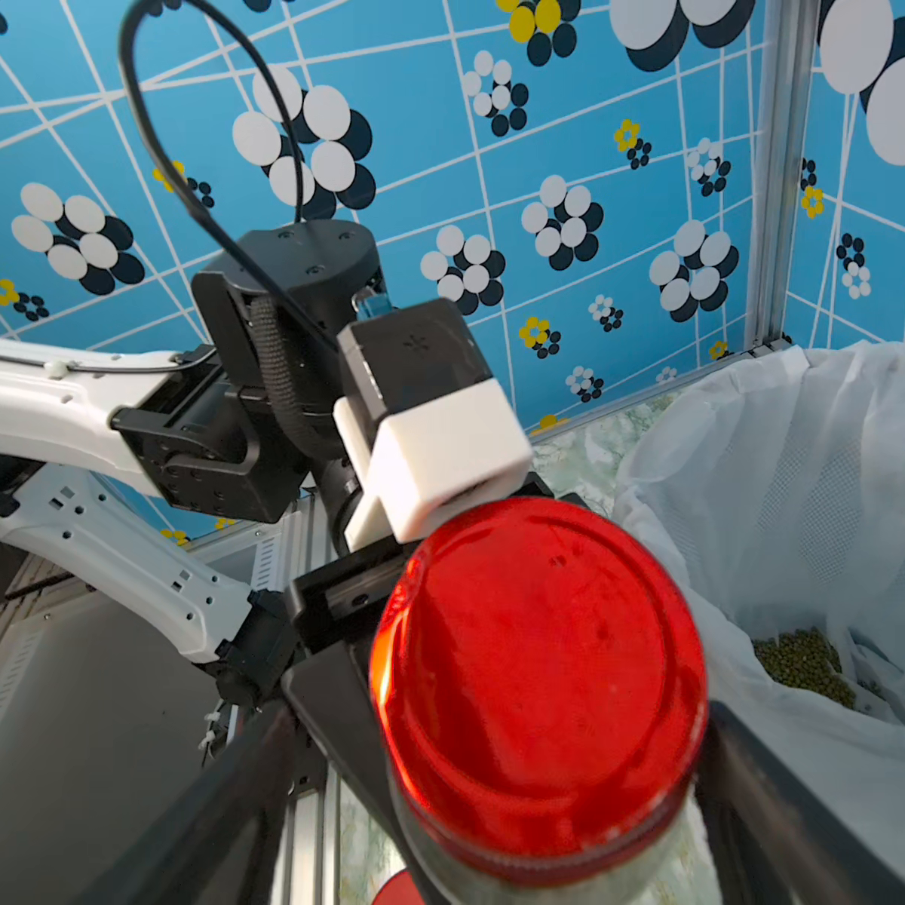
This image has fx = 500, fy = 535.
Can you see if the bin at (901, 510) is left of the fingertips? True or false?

false

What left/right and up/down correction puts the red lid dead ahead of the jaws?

right by 1.0 cm / up by 2.0 cm

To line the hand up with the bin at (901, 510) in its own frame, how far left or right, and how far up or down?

right by 28.6 cm / down by 10.6 cm

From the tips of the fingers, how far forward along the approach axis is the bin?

roughly 23.0 cm

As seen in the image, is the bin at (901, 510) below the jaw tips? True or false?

false

